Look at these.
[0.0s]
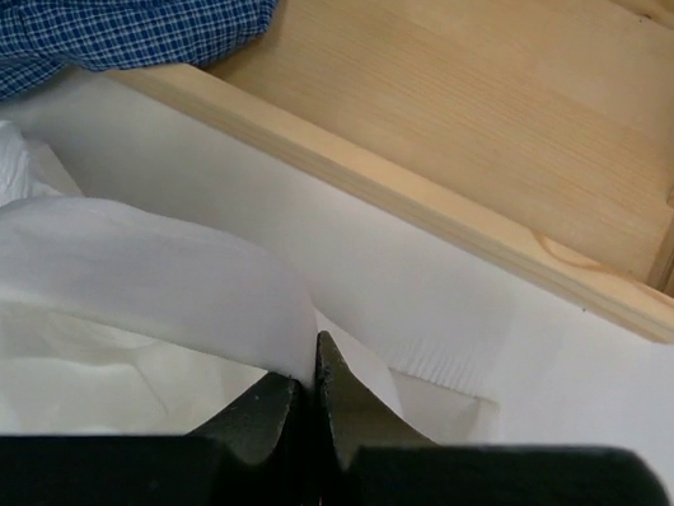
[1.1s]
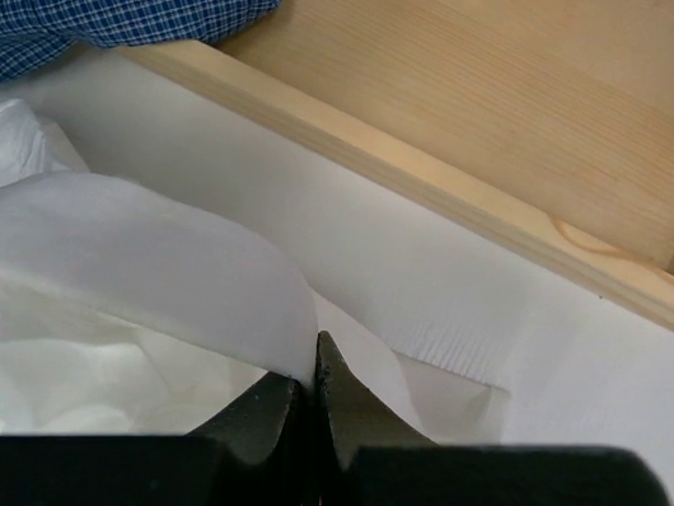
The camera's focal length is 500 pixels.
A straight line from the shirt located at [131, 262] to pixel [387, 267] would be 9.7 inches long.
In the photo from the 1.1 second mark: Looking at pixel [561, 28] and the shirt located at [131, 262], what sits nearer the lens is the shirt located at [131, 262].
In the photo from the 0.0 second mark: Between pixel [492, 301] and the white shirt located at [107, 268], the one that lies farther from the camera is pixel [492, 301].
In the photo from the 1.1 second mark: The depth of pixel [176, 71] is 12.9 inches.
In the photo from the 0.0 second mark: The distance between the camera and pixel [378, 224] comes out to 14.0 inches.
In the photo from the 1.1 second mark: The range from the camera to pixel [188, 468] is 1.3 inches.
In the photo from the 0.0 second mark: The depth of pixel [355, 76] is 14.4 inches.
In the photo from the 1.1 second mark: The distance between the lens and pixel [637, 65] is 14.1 inches.
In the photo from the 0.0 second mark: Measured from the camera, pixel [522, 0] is 15.0 inches away.
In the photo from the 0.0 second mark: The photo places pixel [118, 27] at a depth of 11.4 inches.
